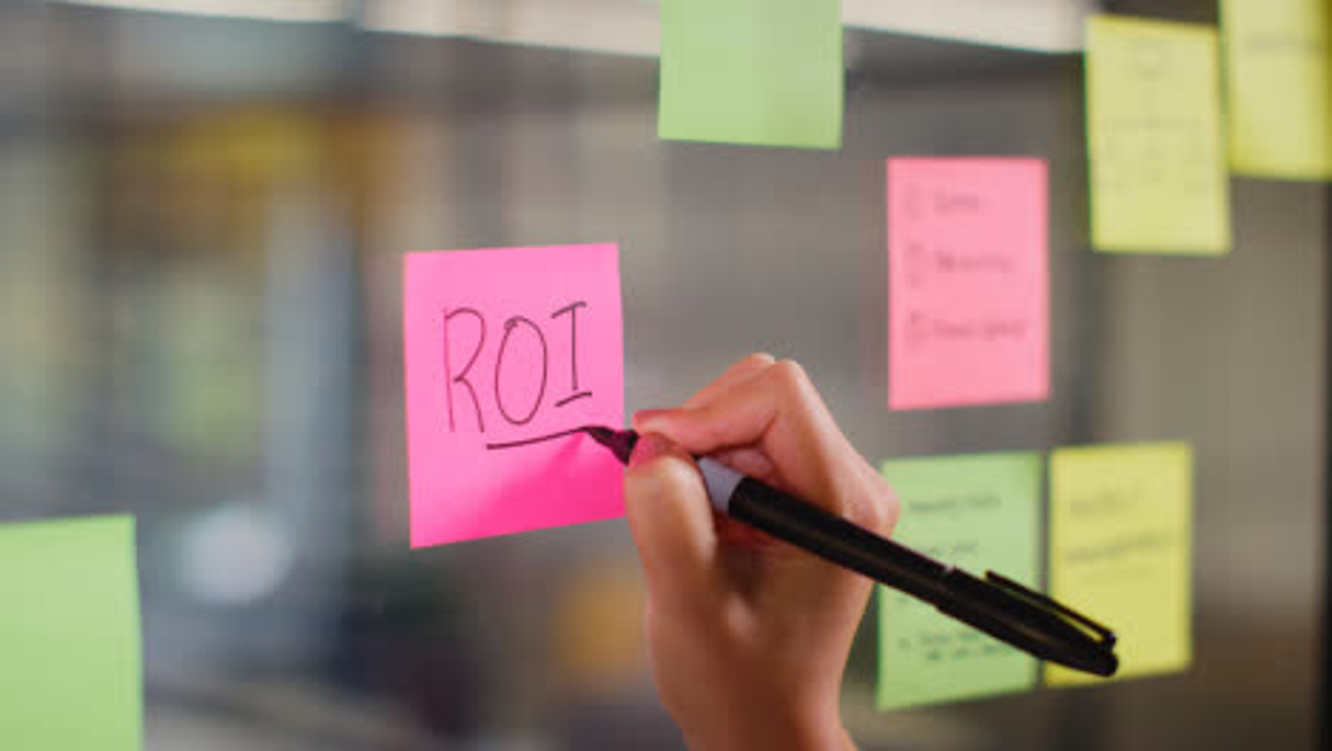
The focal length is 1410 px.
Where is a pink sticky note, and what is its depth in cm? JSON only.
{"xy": [510, 388], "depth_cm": 36.4}
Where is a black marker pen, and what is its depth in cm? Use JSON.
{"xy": [903, 570], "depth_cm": 34.6}
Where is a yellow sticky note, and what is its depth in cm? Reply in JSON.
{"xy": [1125, 550], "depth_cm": 46.8}
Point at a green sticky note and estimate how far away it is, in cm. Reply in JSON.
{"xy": [974, 544], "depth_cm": 44.1}
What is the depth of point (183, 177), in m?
0.339
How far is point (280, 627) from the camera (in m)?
0.353
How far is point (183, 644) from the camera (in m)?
0.344
